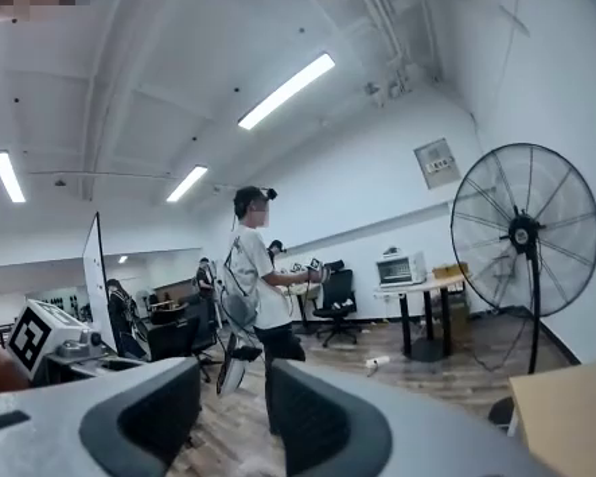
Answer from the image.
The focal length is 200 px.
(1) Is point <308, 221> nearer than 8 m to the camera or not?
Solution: Yes
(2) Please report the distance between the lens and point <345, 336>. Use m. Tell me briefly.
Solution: 2.87 m, roughly.
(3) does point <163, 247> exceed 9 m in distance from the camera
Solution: No
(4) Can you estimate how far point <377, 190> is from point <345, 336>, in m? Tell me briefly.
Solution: About 2.18 m apart.
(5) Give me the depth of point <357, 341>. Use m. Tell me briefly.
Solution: Approximately 2.59 m.
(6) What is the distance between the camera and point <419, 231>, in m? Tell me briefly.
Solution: Maybe 2.90 m.
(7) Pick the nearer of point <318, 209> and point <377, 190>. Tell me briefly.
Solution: Point <377, 190>, I think.
